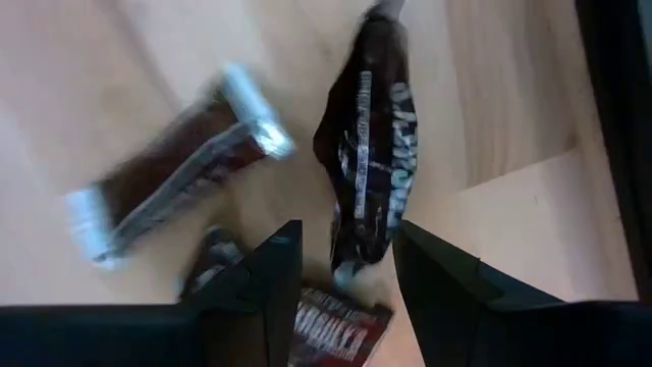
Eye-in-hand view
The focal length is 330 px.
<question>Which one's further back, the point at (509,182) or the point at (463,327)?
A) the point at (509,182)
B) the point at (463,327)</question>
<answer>A) the point at (509,182)</answer>
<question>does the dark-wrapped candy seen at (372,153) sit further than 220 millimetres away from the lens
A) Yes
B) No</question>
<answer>B) No</answer>
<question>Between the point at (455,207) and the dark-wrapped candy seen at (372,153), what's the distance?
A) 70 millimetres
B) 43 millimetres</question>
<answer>B) 43 millimetres</answer>
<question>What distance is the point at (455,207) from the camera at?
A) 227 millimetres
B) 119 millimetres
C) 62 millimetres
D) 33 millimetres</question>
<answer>B) 119 millimetres</answer>
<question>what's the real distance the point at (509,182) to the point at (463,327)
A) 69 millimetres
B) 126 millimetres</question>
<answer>A) 69 millimetres</answer>
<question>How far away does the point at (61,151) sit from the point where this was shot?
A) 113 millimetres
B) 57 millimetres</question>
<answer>A) 113 millimetres</answer>
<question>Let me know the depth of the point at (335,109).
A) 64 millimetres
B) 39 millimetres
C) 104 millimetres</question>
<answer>C) 104 millimetres</answer>
